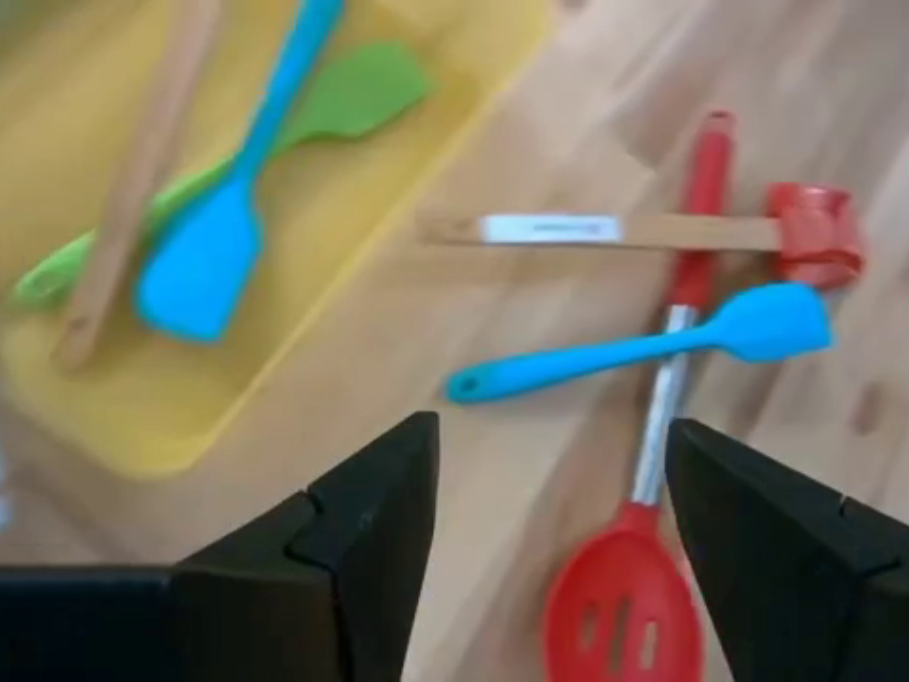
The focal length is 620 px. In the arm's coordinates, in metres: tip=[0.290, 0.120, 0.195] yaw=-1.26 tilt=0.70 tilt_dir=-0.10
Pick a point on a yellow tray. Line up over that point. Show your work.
Yellow tray: at (142, 410)
Where the gripper would land: (393, 495)
Gap right in the image ≈ -0.108 m
Gap up in the image ≈ 0.034 m
Image right, in the arm's axes = (cos(yaw), sin(yaw)) = (cos(-1.26), sin(-1.26)) = (0.306, -0.952)
Image up, in the arm's axes = (-sin(yaw), cos(yaw)) = (0.952, 0.306)
Move = gap right * image right + gap up * image up = -0.108 * (0.306, -0.952) + 0.034 * (0.952, 0.306) = (-0.001, 0.113) m
Target = tip + move = (0.290, 0.120) + (-0.001, 0.113) = (0.289, 0.233) m
Distance to move = sqrt((-0.001)^2 + 0.113^2) = 0.113 m
Lined up to begin with (within 0.02 m)? 0.113 >= 0.02, so no
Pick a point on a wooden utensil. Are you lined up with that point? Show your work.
Wooden utensil: at (194, 35)
Where the gripper would land: (393, 495)
Gap right in the image ≈ -0.097 m
Gap up in the image ≈ 0.176 m
Image right, in the arm's axes = (cos(yaw), sin(yaw)) = (cos(-1.26), sin(-1.26)) = (0.306, -0.952)
Image up, in the arm's axes = (-sin(yaw), cos(yaw)) = (0.952, 0.306)
Move = gap right * image right + gap up * image up = -0.097 * (0.306, -0.952) + 0.176 * (0.952, 0.306) = (0.138, 0.146) m
Target = tip + move = (0.290, 0.120) + (0.138, 0.146) = (0.428, 0.266) m
Distance to move = sqrt(0.138^2 + 0.146^2) = 0.201 m
Lined up (within 0.02 m)? 0.201 >= 0.02, so no
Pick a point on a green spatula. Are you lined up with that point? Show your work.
Green spatula: at (370, 84)
Where the gripper would land: (393, 495)
Gap right in the image ≈ -0.024 m
Gap up in the image ≈ 0.201 m
Image right, in the arm's axes = (cos(yaw), sin(yaw)) = (cos(-1.26), sin(-1.26)) = (0.306, -0.952)
Image up, in the arm's axes = (-sin(yaw), cos(yaw)) = (0.952, 0.306)
Move = gap right * image right + gap up * image up = -0.024 * (0.306, -0.952) + 0.201 * (0.952, 0.306) = (0.184, 0.084) m
Target = tip + move = (0.290, 0.120) + (0.184, 0.084) = (0.474, 0.204) m
Distance to move = sqrt(0.184^2 + 0.084^2) = 0.202 m
Lined up (within 0.02 m)? 0.202 >= 0.02, so no
